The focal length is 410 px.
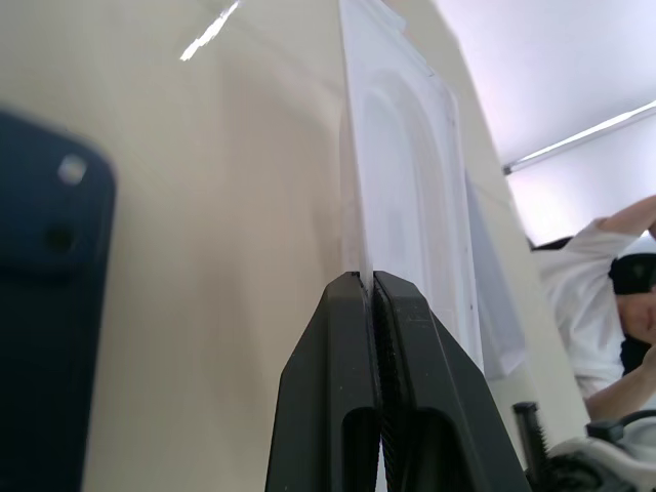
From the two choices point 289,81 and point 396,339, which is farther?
point 289,81

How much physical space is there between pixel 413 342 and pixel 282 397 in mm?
23

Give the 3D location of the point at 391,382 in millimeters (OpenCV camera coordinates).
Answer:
(10, 22, 65)

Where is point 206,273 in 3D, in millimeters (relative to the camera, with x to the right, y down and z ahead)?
(-46, 10, 151)

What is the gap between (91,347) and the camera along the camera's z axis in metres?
0.107

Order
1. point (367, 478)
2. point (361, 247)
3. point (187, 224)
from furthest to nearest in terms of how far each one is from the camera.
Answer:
1. point (187, 224)
2. point (361, 247)
3. point (367, 478)

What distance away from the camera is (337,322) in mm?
72

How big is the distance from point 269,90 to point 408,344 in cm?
19.0

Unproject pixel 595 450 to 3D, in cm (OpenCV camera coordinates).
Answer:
(14.7, 11.4, 22.2)

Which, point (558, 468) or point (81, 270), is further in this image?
point (558, 468)

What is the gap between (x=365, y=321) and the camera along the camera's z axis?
0.072 meters

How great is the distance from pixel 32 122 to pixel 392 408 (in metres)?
0.121

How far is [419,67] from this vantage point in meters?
0.186

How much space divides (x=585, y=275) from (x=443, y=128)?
948 millimetres

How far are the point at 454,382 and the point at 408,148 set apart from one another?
0.415 feet

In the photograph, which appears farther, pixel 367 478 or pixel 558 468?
pixel 558 468

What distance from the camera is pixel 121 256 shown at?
0.128m

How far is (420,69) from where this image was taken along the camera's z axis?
18.6cm

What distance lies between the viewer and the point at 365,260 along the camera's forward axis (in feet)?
0.316

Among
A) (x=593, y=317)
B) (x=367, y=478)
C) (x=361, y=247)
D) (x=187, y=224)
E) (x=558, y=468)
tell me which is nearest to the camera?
(x=367, y=478)

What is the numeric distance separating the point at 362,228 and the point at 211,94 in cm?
12.1

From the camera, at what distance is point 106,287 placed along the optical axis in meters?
0.122

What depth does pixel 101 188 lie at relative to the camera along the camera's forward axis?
12.1cm
